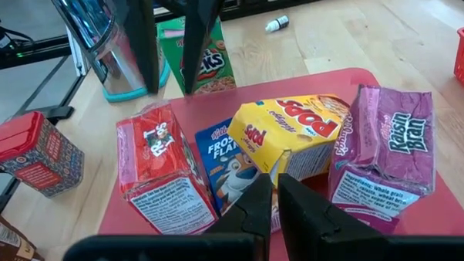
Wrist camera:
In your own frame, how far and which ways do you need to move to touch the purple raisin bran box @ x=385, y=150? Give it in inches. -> 2.4 inches right, 0.2 inches up, 0.9 inches forward.
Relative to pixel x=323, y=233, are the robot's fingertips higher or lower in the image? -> Higher.
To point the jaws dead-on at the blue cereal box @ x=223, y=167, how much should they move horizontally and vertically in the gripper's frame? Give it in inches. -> 1.3 inches left, 2.0 inches down.
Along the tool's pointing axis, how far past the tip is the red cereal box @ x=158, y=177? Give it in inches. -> 1.2 inches.
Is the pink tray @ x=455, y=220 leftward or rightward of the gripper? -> Right.
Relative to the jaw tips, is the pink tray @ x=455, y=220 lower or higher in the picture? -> Lower.
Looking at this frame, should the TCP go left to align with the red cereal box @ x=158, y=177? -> Yes.
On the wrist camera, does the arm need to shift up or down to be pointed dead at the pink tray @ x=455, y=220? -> Down.
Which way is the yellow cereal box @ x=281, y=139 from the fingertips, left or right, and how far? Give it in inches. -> 0.6 inches right.
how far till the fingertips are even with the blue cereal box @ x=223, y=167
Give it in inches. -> 4.6 inches.
